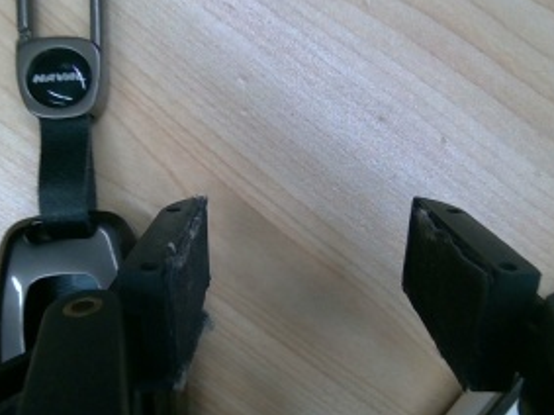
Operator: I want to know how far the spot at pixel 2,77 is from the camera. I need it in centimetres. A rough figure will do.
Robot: 11 centimetres.
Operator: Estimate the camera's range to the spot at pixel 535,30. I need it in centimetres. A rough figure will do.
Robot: 13 centimetres.
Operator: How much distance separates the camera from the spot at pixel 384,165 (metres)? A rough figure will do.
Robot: 0.13 metres.
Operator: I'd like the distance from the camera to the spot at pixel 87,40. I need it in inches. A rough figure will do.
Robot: 4 inches.
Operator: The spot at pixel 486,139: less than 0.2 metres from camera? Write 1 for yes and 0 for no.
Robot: 1
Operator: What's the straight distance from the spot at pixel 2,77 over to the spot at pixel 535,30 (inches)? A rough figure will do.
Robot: 6 inches.
